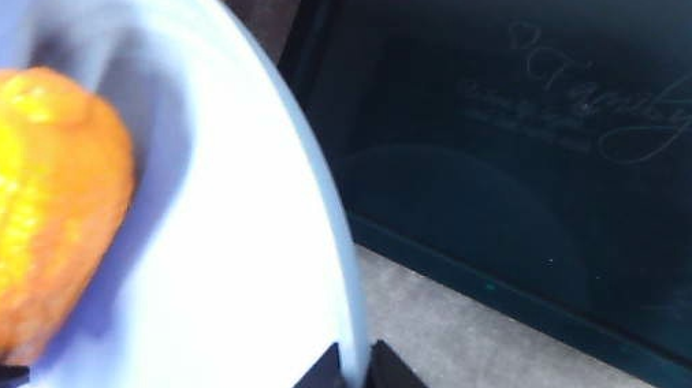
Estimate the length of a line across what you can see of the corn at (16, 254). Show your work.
Physical span ≈ 7.9 cm
Opposite edges: (3, 359), (41, 66)
Span in the image = √((41 − 3)² + (359 − 66)²) = 295 px
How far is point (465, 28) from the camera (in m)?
0.246
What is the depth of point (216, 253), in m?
0.149
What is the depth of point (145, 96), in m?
0.158
